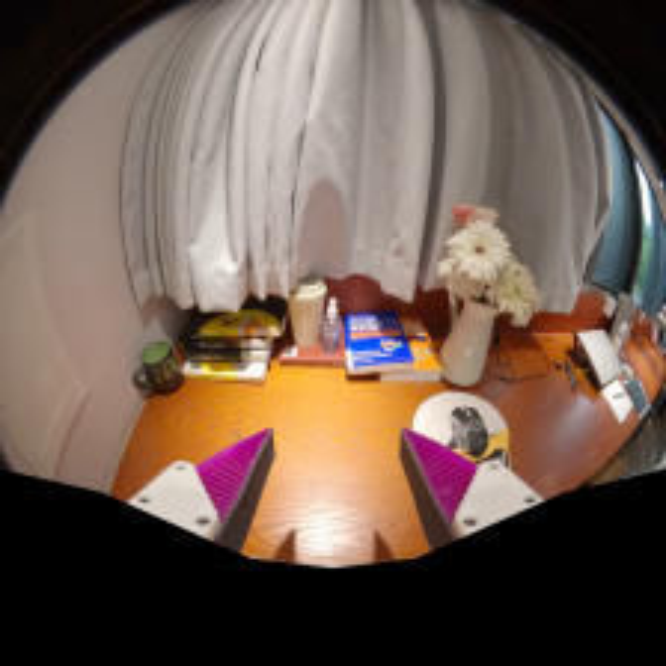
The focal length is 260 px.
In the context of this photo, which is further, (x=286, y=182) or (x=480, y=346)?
(x=480, y=346)

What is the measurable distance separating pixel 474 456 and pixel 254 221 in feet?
1.93

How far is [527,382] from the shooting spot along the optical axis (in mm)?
563

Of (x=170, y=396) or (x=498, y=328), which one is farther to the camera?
(x=498, y=328)

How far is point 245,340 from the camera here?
1.884 feet

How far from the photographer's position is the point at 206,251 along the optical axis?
0.41m

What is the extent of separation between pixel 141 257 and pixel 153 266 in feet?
0.13

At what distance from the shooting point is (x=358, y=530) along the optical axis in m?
0.31

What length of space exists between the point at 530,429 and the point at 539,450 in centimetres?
6.4

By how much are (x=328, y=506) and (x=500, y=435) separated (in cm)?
38.2

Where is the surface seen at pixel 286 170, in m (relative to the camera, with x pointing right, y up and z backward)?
(-0.078, 0.268, -0.368)

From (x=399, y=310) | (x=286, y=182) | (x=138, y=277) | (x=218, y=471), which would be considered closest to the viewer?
(x=218, y=471)

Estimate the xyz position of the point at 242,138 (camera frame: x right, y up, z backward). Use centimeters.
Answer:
(-14.7, 31.2, -31.0)

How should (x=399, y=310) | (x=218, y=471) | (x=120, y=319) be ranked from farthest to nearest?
1. (x=399, y=310)
2. (x=120, y=319)
3. (x=218, y=471)

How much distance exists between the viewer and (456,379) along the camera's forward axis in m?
0.56

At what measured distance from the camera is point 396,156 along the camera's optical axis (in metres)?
0.40

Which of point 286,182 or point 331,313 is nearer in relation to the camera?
point 286,182

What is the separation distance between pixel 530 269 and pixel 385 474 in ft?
1.94

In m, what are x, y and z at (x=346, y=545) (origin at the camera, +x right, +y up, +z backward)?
(0.019, -0.323, -0.291)

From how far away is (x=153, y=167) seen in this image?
0.35 m

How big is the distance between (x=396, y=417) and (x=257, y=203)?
0.48 m

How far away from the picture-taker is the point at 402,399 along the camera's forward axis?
0.54 m

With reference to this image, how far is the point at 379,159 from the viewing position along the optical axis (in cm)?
47.3
